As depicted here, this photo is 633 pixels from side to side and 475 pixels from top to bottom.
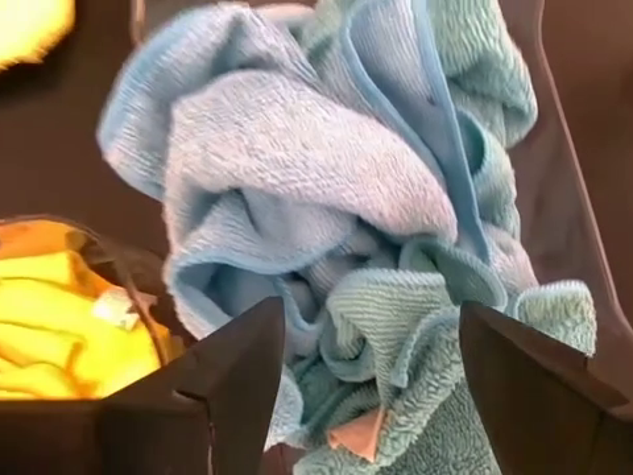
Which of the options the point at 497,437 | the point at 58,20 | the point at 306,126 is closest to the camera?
the point at 497,437

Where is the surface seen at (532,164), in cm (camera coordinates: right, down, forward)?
(14.4, -4.9, 27.8)

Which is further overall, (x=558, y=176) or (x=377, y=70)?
(x=558, y=176)

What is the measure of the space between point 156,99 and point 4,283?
0.418ft

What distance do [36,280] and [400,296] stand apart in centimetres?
17.8

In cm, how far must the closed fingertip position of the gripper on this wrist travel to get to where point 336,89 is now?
8.2

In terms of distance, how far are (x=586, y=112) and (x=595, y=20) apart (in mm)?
65

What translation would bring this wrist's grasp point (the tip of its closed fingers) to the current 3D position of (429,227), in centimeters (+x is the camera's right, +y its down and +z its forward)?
(2.1, -2.2, 3.0)

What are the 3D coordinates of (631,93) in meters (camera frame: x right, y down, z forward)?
(0.219, -0.101, 0.285)

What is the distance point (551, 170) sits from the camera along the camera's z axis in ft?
0.91

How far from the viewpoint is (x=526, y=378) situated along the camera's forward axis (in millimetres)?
73

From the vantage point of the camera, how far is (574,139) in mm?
280

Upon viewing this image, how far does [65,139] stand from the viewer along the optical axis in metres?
0.26

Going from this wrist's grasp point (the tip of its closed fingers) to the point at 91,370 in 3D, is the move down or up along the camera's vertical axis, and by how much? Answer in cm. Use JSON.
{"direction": "down", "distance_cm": 4.1}

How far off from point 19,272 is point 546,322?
9.10 inches

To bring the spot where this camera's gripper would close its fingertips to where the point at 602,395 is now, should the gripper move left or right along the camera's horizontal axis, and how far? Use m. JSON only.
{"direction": "right", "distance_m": 0.026}

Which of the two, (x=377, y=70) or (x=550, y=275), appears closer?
(x=377, y=70)

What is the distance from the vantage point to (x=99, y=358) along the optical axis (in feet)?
0.66

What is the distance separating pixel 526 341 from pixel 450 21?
0.429 feet

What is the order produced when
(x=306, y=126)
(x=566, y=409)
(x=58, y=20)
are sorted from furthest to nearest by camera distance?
(x=58, y=20) → (x=306, y=126) → (x=566, y=409)

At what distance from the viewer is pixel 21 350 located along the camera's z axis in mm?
195

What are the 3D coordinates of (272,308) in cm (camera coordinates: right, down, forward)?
(-1.0, 1.6, 9.7)

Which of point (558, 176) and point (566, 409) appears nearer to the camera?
point (566, 409)

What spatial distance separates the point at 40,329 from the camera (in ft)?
0.65

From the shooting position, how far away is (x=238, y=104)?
0.445 feet

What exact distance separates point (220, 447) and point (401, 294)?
0.08m

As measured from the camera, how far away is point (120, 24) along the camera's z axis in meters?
0.26
